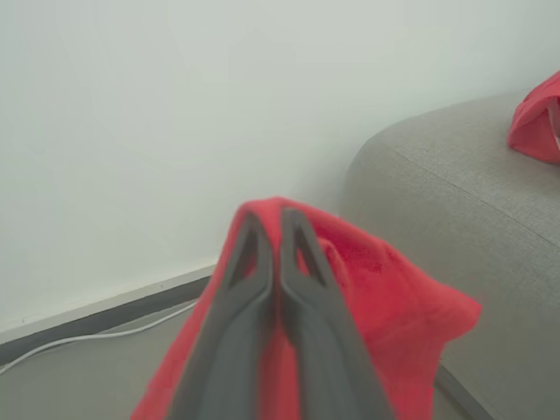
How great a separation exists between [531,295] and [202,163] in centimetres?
47.1

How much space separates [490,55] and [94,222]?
0.78m

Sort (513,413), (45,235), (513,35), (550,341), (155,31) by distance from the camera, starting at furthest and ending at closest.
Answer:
(513,35), (45,235), (155,31), (513,413), (550,341)

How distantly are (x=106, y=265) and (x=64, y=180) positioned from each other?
0.571ft

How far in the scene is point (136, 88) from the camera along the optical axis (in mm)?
557

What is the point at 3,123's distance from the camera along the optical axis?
0.51 metres

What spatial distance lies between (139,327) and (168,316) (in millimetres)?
49

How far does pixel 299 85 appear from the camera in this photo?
0.66m

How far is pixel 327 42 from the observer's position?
0.64 metres

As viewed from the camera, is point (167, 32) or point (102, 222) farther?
point (102, 222)

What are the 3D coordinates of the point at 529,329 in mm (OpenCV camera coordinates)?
(238, 114, 414)

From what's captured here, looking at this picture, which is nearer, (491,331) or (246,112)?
(491,331)

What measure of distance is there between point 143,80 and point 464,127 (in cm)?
44.0

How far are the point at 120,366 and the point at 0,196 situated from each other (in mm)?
302

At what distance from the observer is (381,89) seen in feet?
2.42

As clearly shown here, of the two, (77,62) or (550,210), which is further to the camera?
(77,62)

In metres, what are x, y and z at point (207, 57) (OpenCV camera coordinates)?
(-0.100, -0.210, 0.572)

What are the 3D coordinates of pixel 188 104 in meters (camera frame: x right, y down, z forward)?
(-0.131, -0.151, 0.602)

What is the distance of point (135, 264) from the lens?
0.73 m

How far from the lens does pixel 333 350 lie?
7.0 cm

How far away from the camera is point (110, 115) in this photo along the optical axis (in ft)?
1.85

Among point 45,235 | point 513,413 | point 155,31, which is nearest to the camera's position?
point 513,413

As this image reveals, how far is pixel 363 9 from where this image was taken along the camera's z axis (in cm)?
63.0
